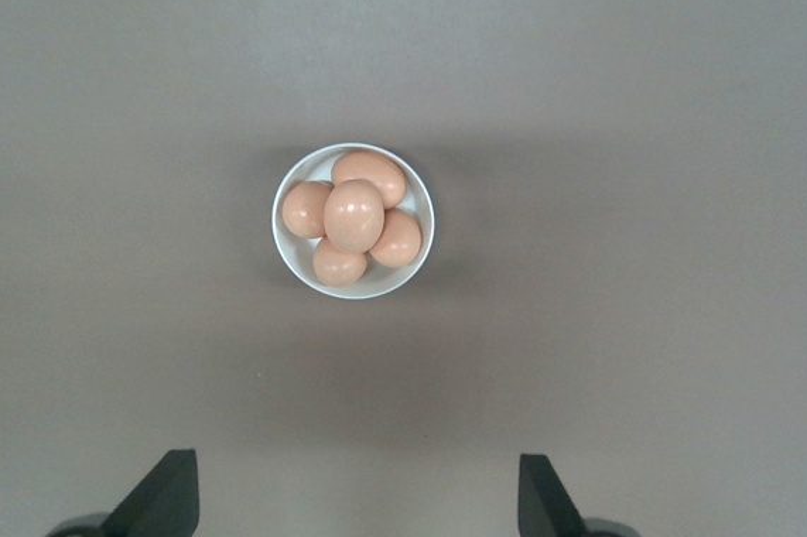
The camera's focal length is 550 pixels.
[request] How far do I shift left or right to line up with the bowl at 417,260?
[1] 1in to the right
[2] 1in to the left
[reply] 1
[request] How far must the fingertips go to be at the eggs at 354,215?
[1] 9in
[2] 5in
[reply] 1
[request] would 20in of forward travel leave the gripper short of the bowl at 417,260
[1] Yes
[2] No
[reply] 2
[request] in the cam frame, jaws up or down toward the bowl at 417,260
[1] down
[2] up
[reply] 2
